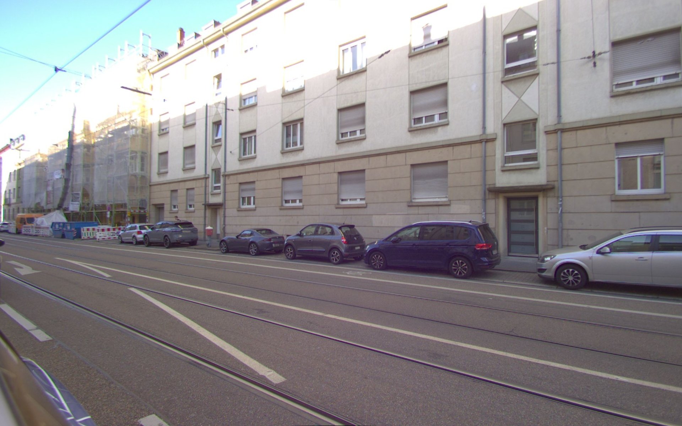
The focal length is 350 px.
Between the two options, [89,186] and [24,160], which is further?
[24,160]

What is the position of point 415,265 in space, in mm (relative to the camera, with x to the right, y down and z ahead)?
(2504, 1652, 11151)

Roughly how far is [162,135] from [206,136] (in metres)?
6.76

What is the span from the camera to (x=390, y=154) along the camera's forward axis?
16316 millimetres

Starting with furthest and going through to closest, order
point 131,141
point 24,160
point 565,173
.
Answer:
point 24,160
point 131,141
point 565,173

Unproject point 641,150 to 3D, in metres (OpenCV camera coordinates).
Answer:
(9.53, -1.86, 11.04)

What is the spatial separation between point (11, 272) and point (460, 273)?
518 inches

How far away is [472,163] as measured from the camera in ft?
46.0

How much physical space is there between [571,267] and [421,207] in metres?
7.16

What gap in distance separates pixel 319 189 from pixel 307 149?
95.9 inches

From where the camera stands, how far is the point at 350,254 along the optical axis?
526 inches

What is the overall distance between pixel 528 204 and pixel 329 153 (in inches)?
379

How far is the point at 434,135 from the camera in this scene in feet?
49.3

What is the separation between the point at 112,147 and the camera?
32.2 metres

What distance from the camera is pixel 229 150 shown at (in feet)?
79.2

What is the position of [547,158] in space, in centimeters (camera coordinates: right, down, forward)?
(743, -183, 1245)

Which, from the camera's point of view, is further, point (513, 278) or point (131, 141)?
point (131, 141)

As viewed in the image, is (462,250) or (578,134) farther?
(578,134)

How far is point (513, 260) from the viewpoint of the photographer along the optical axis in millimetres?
12959

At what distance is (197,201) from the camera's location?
2642 centimetres

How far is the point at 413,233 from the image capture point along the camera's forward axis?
12.8 metres

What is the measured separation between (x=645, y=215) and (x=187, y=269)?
1430cm

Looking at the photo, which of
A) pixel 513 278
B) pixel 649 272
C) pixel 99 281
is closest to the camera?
pixel 649 272
